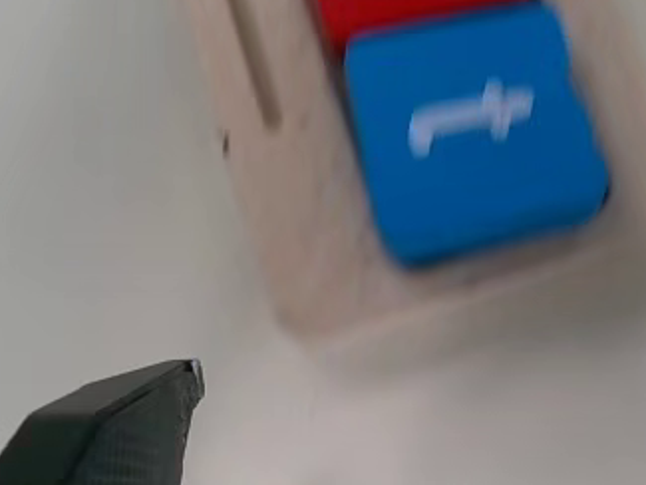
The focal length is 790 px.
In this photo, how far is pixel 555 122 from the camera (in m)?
0.10

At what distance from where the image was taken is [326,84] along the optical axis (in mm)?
117

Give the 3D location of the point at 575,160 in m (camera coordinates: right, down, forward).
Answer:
(0.034, -0.011, 0.103)

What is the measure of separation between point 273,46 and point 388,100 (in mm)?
22

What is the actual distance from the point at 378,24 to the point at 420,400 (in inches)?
2.18

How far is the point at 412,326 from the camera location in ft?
0.39

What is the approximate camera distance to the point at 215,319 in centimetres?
12.6

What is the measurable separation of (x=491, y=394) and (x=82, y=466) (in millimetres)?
65

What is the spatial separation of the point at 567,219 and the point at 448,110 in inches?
0.87

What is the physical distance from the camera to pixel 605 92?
0.12 metres

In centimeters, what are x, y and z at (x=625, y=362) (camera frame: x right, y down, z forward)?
(4.5, 1.8, 11.1)

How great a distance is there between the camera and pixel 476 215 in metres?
0.10

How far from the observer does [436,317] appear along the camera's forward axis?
0.389 ft

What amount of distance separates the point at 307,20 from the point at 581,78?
4.1cm

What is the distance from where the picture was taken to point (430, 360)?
118 mm

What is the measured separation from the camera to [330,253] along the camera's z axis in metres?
0.11

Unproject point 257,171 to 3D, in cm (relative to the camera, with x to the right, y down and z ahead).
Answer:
(-0.9, -1.0, 11.6)
